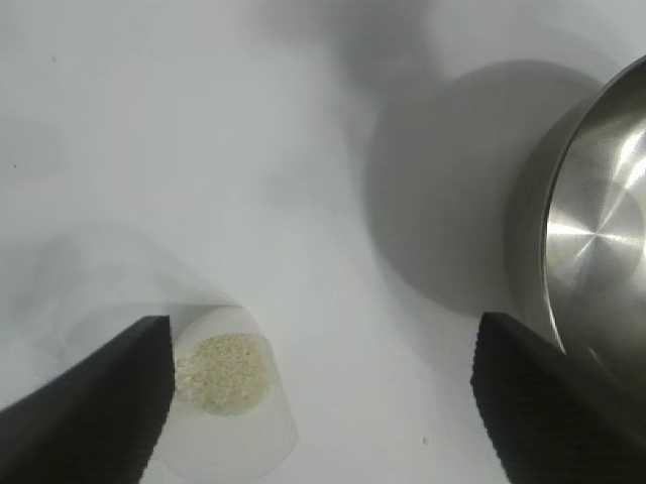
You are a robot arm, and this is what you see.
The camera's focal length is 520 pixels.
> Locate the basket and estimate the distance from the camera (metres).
I can't find the basket in this picture.
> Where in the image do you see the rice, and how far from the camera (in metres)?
(222, 371), 0.301 metres
